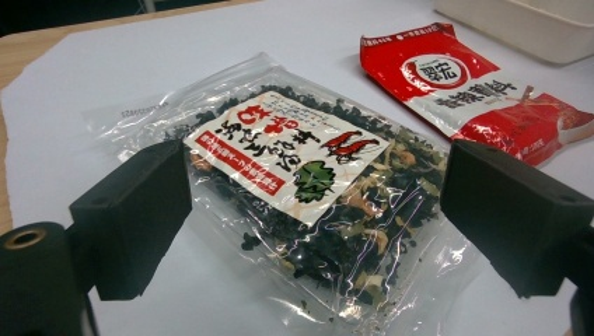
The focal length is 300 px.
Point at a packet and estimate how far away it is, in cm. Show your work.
Position in the image: (481, 107)
Edges: (380, 37), (557, 149)
Span in pixels = √((557 − 380)² + (149 − 37)²) = 209 px
Actual span ≈ 21.0 cm
Distance = focal length × actual span / span in pixels = 300 × 21.0 / 209 = 30.1 cm
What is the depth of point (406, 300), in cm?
16.2
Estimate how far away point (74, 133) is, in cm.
24.2
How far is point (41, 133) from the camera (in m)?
0.240
